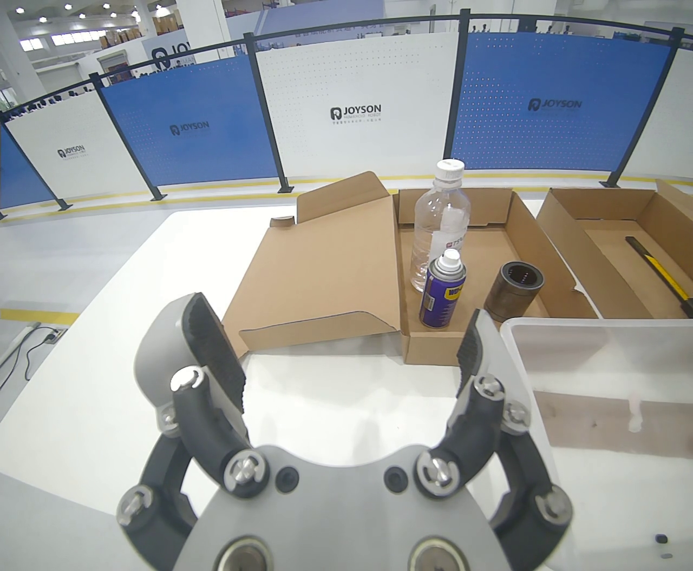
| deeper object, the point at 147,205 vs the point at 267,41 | The point at 147,205 |
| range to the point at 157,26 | 2.37 meters |
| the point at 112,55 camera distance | 2.49 meters |
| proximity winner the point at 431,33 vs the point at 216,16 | The point at 431,33 |
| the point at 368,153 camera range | 2.25 meters |
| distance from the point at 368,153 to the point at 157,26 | 2.61 meters |
